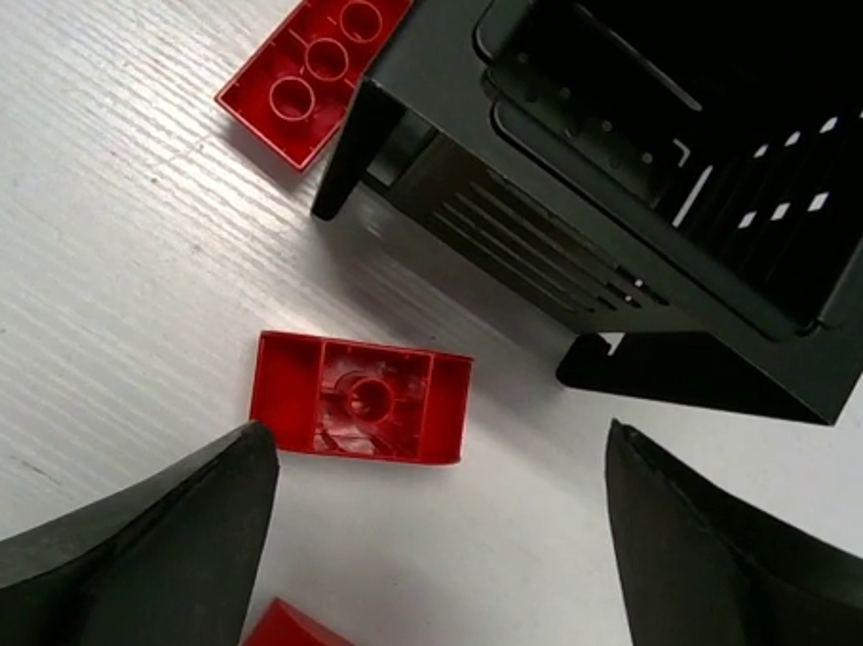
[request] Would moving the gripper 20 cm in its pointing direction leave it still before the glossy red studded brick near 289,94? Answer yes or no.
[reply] no
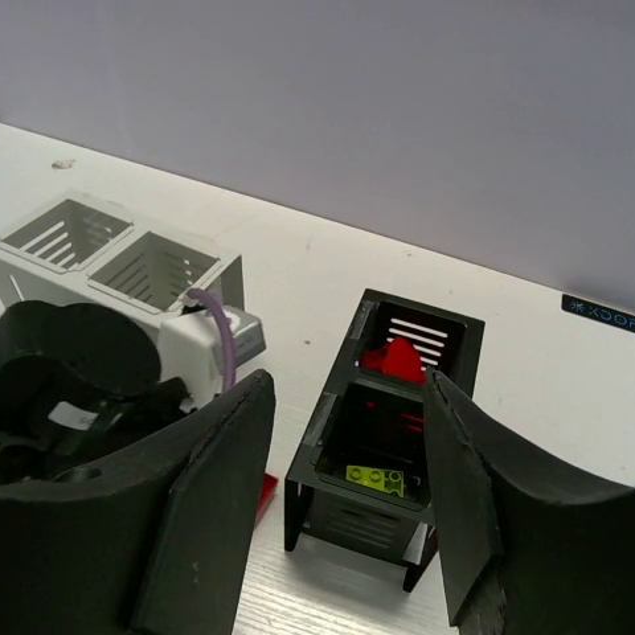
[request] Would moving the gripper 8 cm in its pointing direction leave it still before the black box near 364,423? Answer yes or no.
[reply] yes
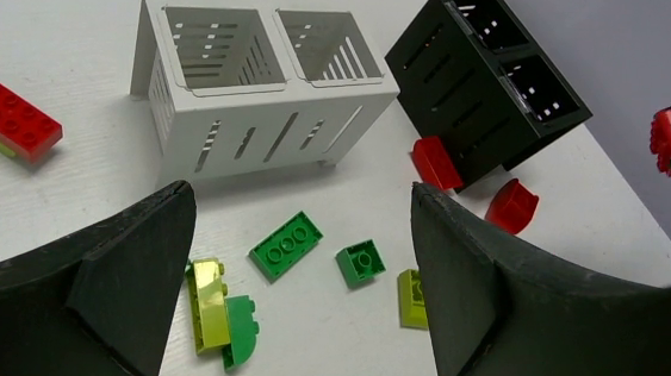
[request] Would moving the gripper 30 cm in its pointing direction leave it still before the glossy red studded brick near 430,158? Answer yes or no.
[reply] no
